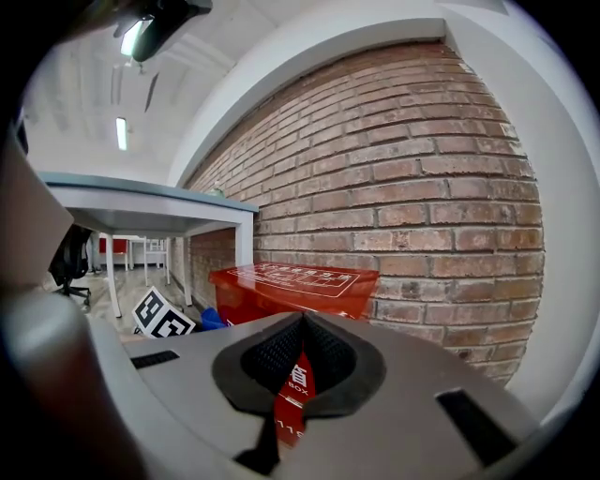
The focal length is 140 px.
Seen from the camera, of the spot at pixel (296, 209) and the spot at pixel (232, 141) the further one is the spot at pixel (232, 141).
From where the picture was taken, the spot at pixel (403, 211) is about 290 mm away.
The depth of the spot at pixel (422, 234) is 265 mm.
The camera is separated from the spot at pixel (423, 235) by 264 mm.
In this photo, of the spot at pixel (311, 199) and the spot at pixel (427, 211), the one closer to the camera is the spot at pixel (427, 211).
The spot at pixel (232, 141) lies at a distance from the spot at pixel (403, 211) of about 1081 mm.
